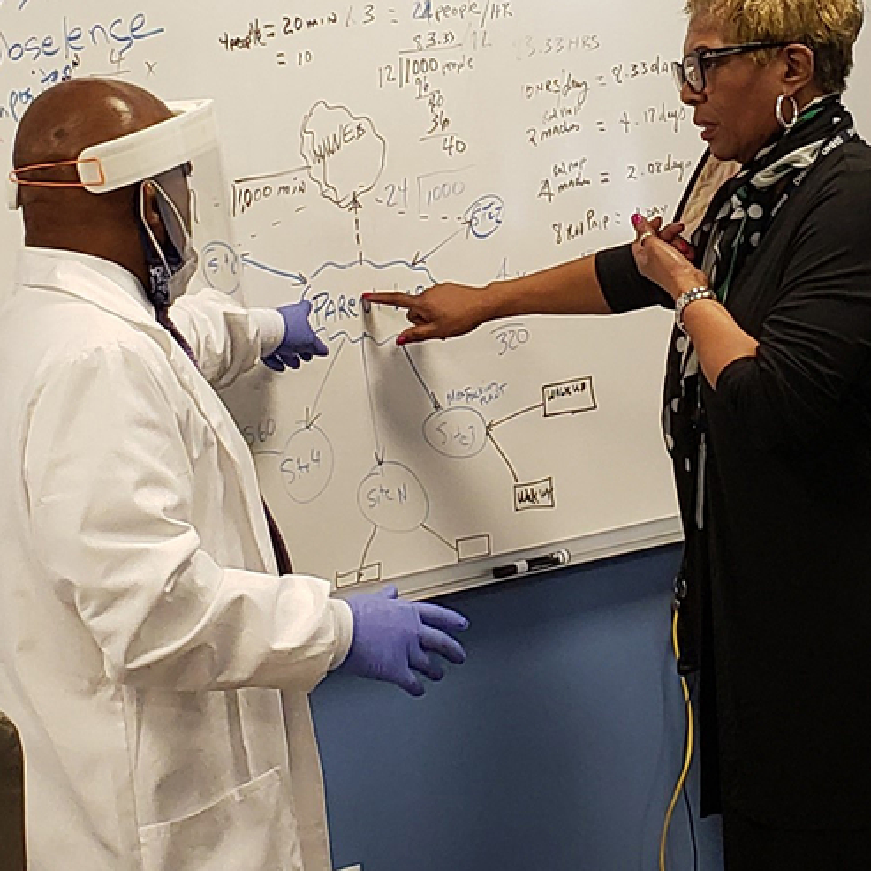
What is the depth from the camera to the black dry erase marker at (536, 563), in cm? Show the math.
Edge pixels: (491, 574), (571, 556)
Actual size across the view ≈ 11.9 cm
Apparent size = √((571 - 491)² + (574 - 556)²) = 82 px
Focal length ≈ 1770 px
Distance from the camera = focal length × actual size / apparent size = 1770 × 11.9 / 82 = 256.9 cm
